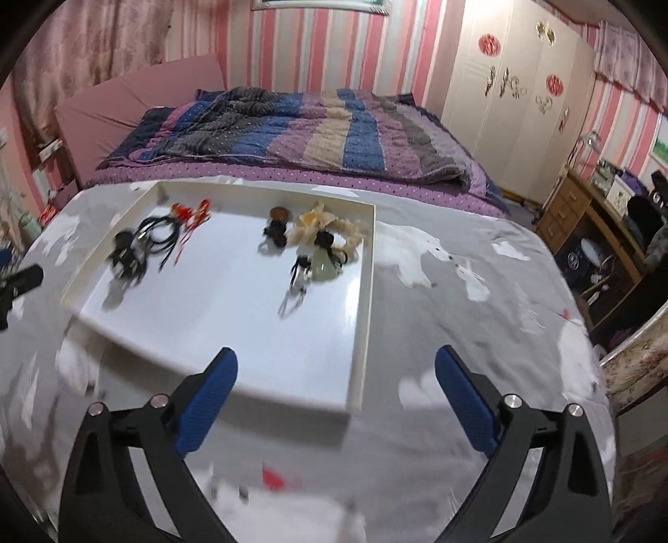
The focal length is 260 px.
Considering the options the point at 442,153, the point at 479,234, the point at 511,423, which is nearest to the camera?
the point at 511,423

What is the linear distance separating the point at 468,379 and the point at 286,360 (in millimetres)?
160

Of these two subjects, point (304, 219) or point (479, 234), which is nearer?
point (304, 219)

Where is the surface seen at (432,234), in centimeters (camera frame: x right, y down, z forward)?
(13.6, -5.6, 33.8)

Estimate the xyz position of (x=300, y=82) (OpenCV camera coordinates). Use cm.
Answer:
(-35.1, -199.1, 211.9)

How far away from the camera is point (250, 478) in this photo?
138 millimetres

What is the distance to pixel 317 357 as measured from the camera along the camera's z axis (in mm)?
212

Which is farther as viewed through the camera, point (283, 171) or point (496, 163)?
point (496, 163)

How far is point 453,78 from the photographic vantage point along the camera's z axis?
57.94 inches

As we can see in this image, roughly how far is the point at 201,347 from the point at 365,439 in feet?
0.526

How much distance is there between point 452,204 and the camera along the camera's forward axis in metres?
0.908

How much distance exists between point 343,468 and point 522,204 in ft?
9.949

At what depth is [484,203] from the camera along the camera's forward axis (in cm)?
94.0

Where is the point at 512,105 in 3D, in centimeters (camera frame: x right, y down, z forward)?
(157.2, -149.6, 148.4)

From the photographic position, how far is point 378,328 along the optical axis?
0.238 metres

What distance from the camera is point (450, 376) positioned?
0.093 metres

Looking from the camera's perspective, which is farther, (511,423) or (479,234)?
(479,234)

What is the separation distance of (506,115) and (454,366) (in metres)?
2.551

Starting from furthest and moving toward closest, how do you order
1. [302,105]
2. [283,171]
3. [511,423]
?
[302,105], [283,171], [511,423]

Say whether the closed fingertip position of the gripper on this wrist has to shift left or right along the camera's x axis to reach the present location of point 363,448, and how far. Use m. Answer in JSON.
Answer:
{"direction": "right", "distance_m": 0.022}

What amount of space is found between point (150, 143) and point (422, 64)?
98.05 inches

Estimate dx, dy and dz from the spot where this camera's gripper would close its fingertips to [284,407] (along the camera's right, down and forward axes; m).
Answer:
(-0.041, 0.068, 0.051)

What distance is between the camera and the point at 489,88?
4.738 ft

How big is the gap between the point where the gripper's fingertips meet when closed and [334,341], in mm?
98

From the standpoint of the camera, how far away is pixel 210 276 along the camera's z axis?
9.94 inches

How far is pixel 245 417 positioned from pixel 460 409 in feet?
0.525

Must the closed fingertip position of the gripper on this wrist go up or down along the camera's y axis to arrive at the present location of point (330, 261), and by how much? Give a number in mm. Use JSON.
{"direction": "up", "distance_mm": 50}
